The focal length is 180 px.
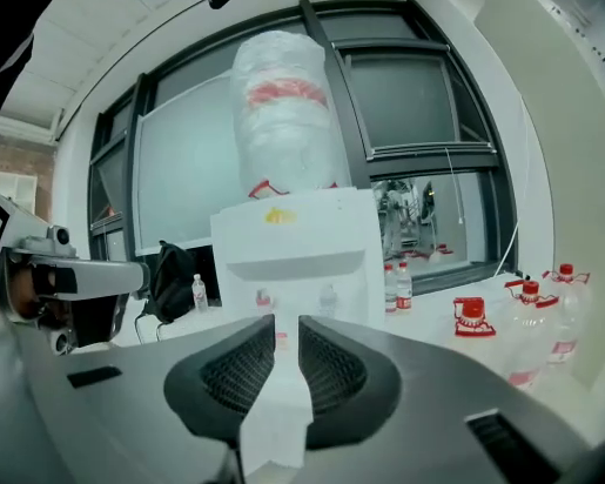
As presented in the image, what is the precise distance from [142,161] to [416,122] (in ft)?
7.119

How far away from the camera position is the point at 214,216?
32.4 centimetres

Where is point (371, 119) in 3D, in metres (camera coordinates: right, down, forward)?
(0.466, -0.773, 0.963)

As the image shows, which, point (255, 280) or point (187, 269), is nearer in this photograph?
point (255, 280)

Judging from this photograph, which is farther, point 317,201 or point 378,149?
point 378,149

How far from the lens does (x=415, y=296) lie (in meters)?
0.867

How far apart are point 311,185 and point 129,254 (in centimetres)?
158.6

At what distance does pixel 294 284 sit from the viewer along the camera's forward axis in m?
0.337

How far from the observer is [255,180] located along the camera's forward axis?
37.1 cm

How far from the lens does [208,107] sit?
975 millimetres

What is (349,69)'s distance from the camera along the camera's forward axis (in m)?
0.827

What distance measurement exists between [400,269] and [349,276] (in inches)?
20.55

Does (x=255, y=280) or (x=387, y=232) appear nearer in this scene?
(x=255, y=280)

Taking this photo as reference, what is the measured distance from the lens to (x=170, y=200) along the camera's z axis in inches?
42.45

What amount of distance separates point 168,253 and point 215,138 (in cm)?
81.4

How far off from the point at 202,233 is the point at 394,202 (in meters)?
1.227

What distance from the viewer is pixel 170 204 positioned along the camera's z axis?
1081 millimetres

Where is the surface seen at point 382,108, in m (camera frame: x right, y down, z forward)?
(0.552, -0.857, 0.947)

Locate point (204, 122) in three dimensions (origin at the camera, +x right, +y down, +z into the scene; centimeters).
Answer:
(-68.7, -85.1, 98.8)

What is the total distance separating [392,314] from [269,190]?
27.96 inches

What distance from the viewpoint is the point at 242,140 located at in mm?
359

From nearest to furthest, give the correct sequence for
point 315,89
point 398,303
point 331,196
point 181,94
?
1. point 331,196
2. point 315,89
3. point 398,303
4. point 181,94

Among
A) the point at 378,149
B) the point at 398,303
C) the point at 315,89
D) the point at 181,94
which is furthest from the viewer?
the point at 181,94
